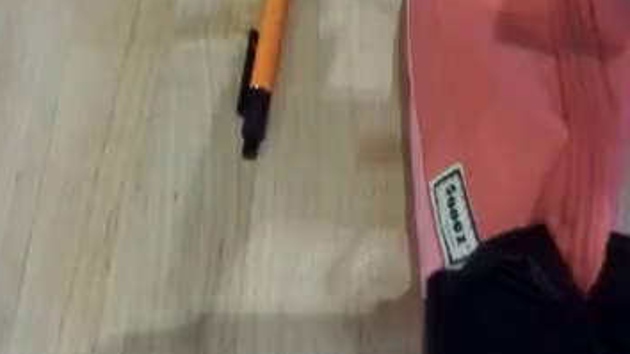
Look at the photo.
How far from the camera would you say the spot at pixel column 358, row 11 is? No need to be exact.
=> Close to 32 cm.
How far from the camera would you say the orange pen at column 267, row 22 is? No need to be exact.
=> Close to 31 cm.
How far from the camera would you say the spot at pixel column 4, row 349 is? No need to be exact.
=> Close to 28 cm.
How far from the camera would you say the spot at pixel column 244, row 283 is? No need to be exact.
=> Close to 28 cm.
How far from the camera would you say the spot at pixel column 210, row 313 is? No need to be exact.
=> Close to 28 cm.
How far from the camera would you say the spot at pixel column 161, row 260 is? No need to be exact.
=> Close to 29 cm.
